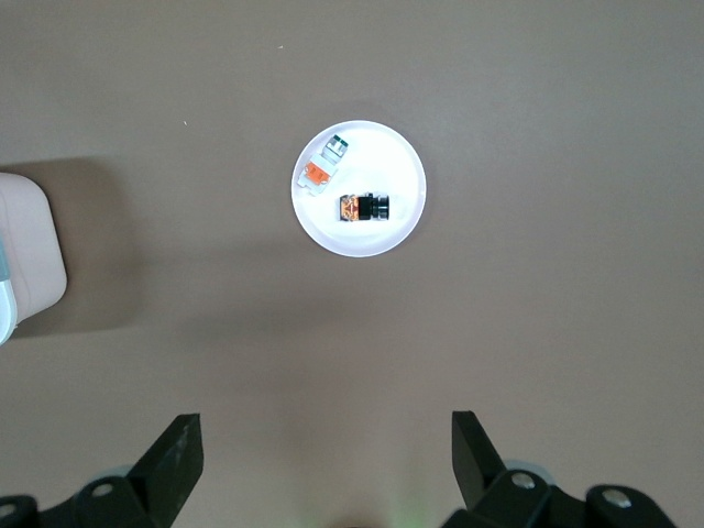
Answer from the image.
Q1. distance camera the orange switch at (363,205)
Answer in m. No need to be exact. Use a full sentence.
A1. The camera is separated from the orange switch at (363,205) by 0.58 metres.

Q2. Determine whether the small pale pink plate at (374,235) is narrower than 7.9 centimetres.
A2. no

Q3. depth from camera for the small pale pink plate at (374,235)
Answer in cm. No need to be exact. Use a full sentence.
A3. The small pale pink plate at (374,235) sits 60 centimetres from the camera.

